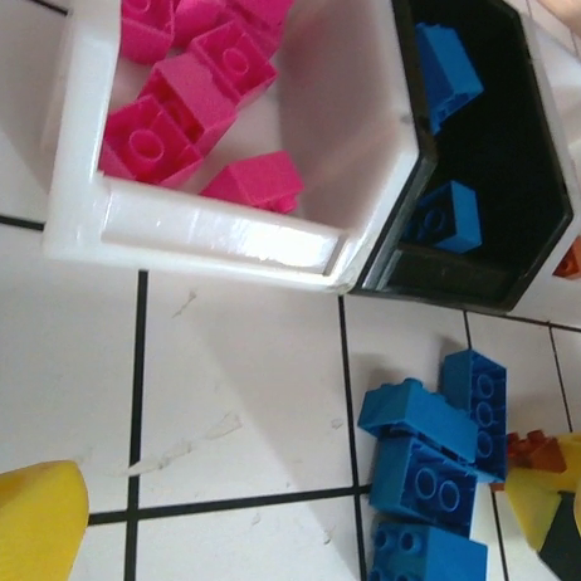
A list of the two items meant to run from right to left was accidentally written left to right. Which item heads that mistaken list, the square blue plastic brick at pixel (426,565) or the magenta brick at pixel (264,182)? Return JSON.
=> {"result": "the magenta brick"}
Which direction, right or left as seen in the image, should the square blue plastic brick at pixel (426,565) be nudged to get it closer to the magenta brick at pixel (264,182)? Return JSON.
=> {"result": "left"}
